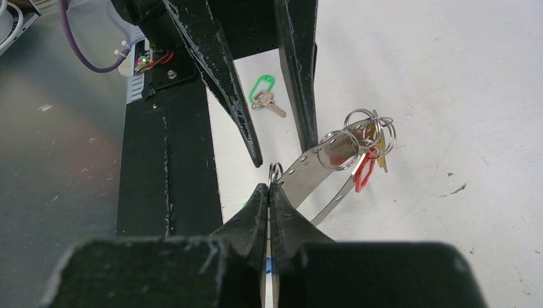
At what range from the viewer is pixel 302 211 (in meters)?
0.279

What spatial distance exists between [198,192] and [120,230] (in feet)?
0.329

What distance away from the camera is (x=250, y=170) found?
1.037 ft

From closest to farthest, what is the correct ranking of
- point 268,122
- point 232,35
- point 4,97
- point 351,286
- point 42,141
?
point 351,286 < point 232,35 < point 268,122 < point 42,141 < point 4,97

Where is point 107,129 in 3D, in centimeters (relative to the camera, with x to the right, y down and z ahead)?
(-23.8, -3.9, 39.8)

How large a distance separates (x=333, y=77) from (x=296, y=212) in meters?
0.287

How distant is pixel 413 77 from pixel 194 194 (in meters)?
0.291

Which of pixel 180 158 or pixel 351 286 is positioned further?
pixel 180 158

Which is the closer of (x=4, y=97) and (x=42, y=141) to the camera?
(x=42, y=141)

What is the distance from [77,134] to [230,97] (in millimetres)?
384

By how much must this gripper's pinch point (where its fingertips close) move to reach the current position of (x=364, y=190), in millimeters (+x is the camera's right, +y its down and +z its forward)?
(93, 16, 125)

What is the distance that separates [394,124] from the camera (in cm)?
30.2

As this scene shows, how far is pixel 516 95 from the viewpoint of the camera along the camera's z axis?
0.286 meters

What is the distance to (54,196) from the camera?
36.2 cm

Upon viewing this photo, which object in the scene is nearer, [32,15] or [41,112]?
[41,112]

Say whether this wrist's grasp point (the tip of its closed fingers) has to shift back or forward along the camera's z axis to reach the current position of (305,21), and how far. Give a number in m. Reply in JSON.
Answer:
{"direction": "back", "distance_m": 0.025}

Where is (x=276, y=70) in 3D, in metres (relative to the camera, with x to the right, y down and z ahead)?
(0.006, -0.118, 0.380)

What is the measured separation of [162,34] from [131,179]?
223 millimetres

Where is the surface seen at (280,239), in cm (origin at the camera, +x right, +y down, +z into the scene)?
(0.2, 2.3, 7.7)

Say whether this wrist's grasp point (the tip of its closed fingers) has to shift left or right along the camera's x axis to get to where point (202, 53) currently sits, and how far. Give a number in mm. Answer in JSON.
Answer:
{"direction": "left", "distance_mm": 30}

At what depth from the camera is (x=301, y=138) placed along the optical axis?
0.146 meters

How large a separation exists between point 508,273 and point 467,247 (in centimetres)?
3.1

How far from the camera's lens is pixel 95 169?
368 mm

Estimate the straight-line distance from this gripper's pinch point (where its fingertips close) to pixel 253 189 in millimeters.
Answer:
157

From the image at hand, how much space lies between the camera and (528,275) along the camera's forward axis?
21.3cm

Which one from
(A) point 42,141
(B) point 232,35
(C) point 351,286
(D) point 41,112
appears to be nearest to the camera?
(C) point 351,286

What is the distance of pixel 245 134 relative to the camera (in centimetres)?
14.0
